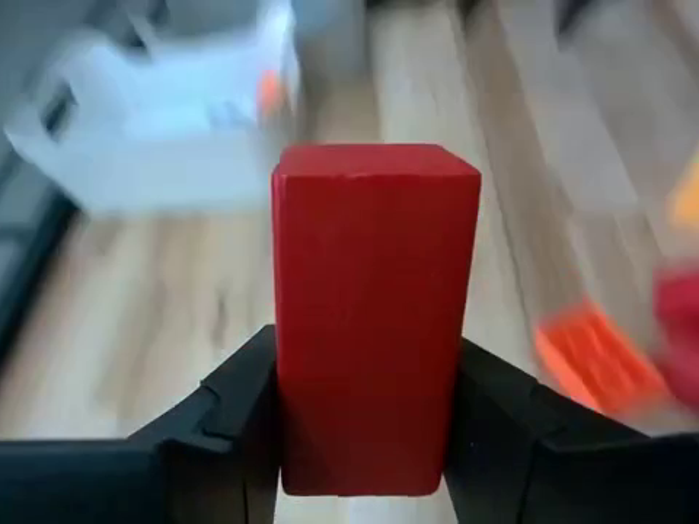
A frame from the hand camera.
Could you check which is nearer to the camera, pixel (460,280) or pixel (198,51)?
1) pixel (460,280)
2) pixel (198,51)
Answer:
1) pixel (460,280)
So how far is pixel (286,351) from the red block near (369,315)?
1) 1.3 in
2) 0.6 in
Answer:
2) 0.6 in
Say which is nearer to the lens: pixel (286,351) or pixel (206,32).
1) pixel (206,32)
2) pixel (286,351)
Answer:
2) pixel (286,351)
